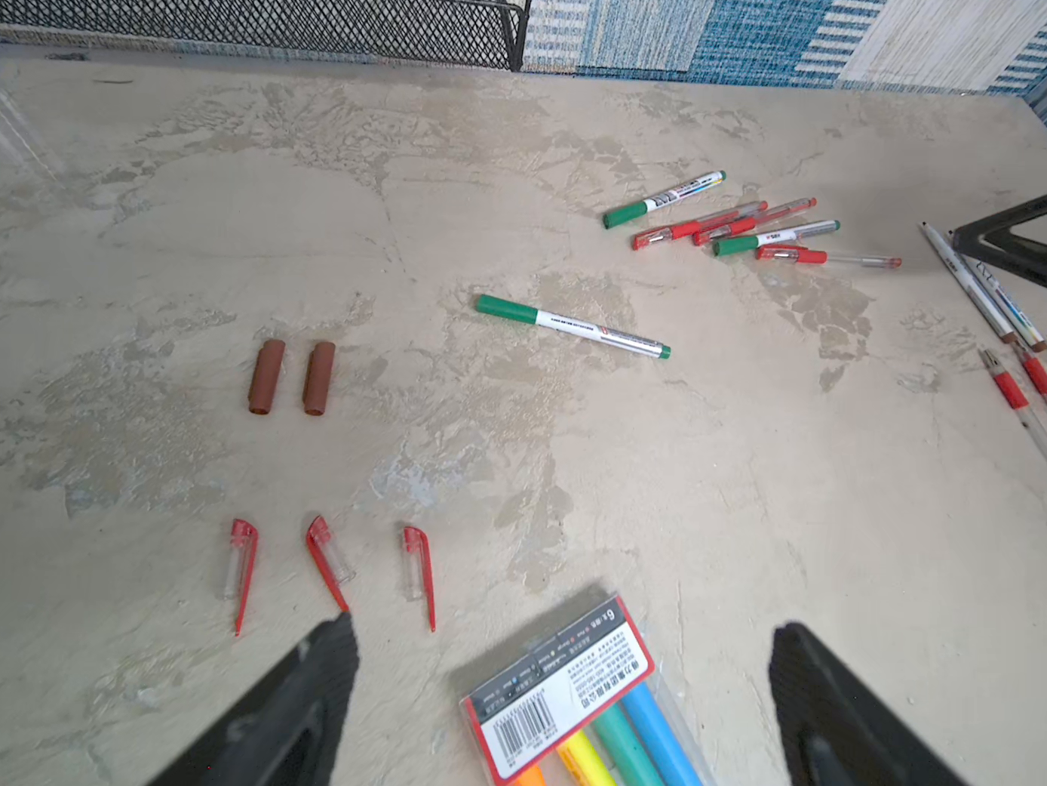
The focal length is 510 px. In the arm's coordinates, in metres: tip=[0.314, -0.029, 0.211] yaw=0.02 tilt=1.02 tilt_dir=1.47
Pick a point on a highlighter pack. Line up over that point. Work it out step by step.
Highlighter pack: at (583, 740)
Where the gripper would land: (484, 677)
Error right in the image ≈ 0.049 m
Error up in the image ≈ -0.025 m
Image right, in the arm's axes = (cos(yaw), sin(yaw)) = (cos(0.02), sin(0.02)) = (1.000, 0.020)
Image up, in the arm's axes = (-sin(yaw), cos(yaw)) = (-0.020, 1.000)
Move = error right × image right + error up × image up = 0.049 × (1.000, 0.020) + (-0.025) × (-0.020, 1.000) = (0.050, -0.024) m
New position = tip + move = (0.314, -0.029) + (0.050, -0.024) = (0.364, -0.053) m
Distance to move = √(0.050² + (-0.024)²) = 0.055 m
Lined up before moving (within 0.02 m)? 0.055 ≥ 0.02, so no
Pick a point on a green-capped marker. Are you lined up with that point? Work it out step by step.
Green-capped marker: at (633, 211)
Where the gripper would land: (484, 677)
Error right in the image ≈ 0.100 m
Error up in the image ≈ 0.311 m
Image right, in the arm's axes = (cos(yaw), sin(yaw)) = (cos(0.02), sin(0.02)) = (1.000, 0.020)
Image up, in the arm's axes = (-sin(yaw), cos(yaw)) = (-0.020, 1.000)
Move = error right × image right + error up × image up = 0.100 × (1.000, 0.020) + 0.311 × (-0.020, 1.000) = (0.094, 0.313) m
New position = tip + move = (0.314, -0.029) + (0.094, 0.313) = (0.408, 0.284) m
Distance to move = √(0.094² + 0.313²) = 0.327 m
Lined up (within 0.02 m)? 0.327 ≥ 0.02, so no
